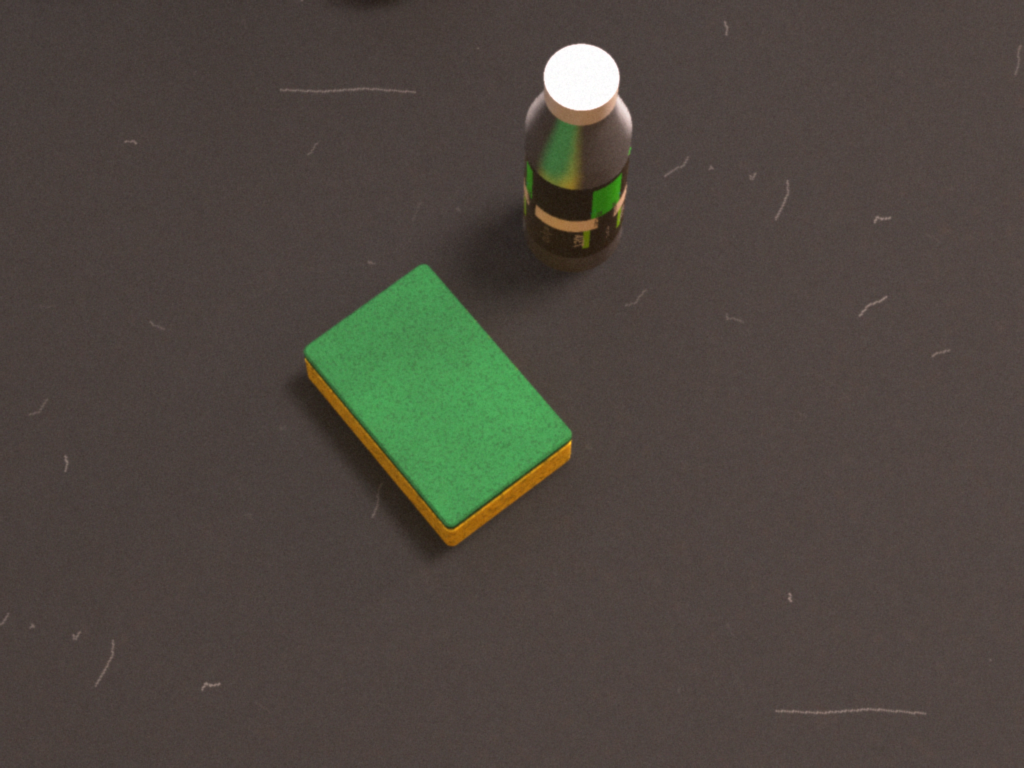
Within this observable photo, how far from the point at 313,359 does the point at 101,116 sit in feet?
0.565

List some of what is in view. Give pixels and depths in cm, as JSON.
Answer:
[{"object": "bottle", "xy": [576, 161], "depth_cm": 100.6}]

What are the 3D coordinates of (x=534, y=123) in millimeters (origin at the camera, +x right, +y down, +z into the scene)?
(9, -108, 1009)

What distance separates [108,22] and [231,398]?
20.2cm

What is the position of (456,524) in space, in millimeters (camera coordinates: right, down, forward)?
(-23, 59, 1026)

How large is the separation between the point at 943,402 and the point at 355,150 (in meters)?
0.291

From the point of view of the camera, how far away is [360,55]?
1.142 metres

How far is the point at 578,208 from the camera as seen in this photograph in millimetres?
1040

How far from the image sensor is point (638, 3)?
1.153 metres

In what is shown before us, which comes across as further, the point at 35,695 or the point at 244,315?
the point at 244,315

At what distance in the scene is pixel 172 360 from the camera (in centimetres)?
108.4

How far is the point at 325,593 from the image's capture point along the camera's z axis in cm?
104.4

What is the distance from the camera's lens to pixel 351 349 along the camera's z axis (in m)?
1.055

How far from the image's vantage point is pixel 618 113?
1002 mm

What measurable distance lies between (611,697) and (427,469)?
12.3cm

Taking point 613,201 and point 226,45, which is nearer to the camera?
point 613,201

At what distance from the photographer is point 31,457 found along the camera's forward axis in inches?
41.98
